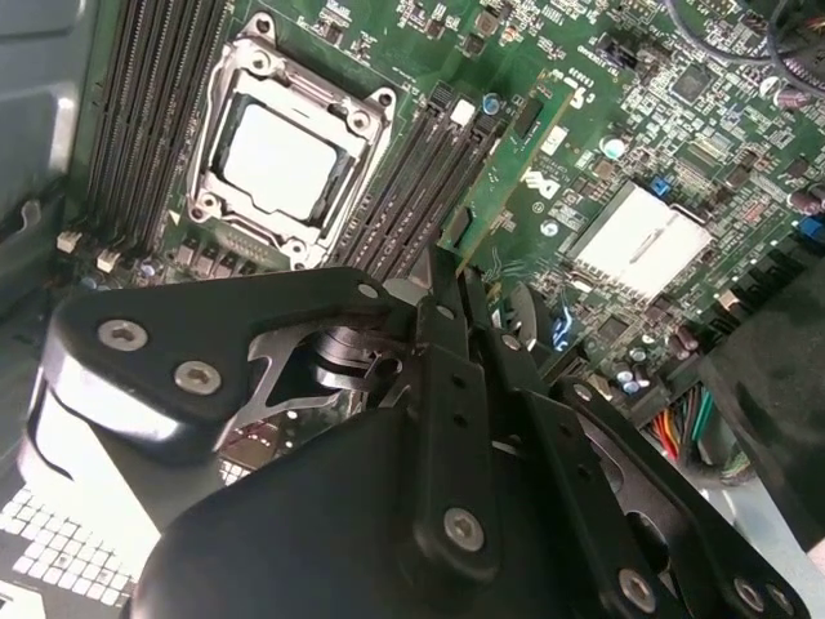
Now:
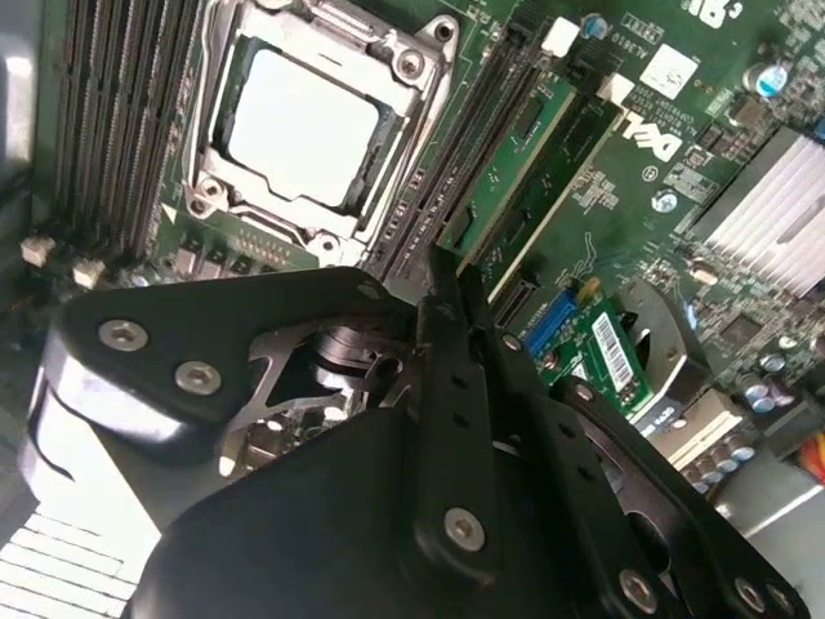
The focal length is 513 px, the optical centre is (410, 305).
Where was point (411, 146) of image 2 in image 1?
[361, 178]
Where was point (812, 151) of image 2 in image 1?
[646, 198]
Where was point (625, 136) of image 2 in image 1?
[519, 179]
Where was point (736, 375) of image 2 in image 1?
[612, 364]
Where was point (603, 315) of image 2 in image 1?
[496, 311]
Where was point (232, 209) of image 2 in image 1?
[224, 217]
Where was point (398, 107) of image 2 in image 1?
[351, 150]
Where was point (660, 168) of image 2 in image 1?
[545, 203]
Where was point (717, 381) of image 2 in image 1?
[598, 368]
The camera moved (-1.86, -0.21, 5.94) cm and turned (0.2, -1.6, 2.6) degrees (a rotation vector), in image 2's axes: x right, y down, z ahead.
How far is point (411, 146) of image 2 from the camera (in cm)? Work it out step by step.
In image 1: (361, 178)
Lens distortion: small
With the camera's turn undone = (361, 178) rotated by (-0.2, 1.6, -2.6) degrees = (370, 182)
Shift in x = 370 - 411 = -41 px
Pixels from centre = 370 - 410 = -40 px
Depth = (focal length * move right - pixels from centre * move ahead) / shift = (513 * (-1.86) - (-40) * 5.94) / (-41) = (-954.18 - (-237.6)) / (-41) = -716.58 / (-41) = 17.5 cm
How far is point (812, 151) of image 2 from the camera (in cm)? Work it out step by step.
In image 1: (646, 198)
Lens distortion: small
With the camera's turn undone = (646, 198) rotated by (-0.2, 1.6, -2.6) degrees = (658, 187)
Shift in x = 658 - 812 = -154 px
Pixels from centre = 658 - 410 = 248 px
Depth = (focal length * move right - pixels from centre * move ahead) / shift = (513 * (-1.86) - 248 * 5.94) / (-154) = (-954.18 - 1473.12) / (-154) = -2427.3 / (-154) = 15.8 cm
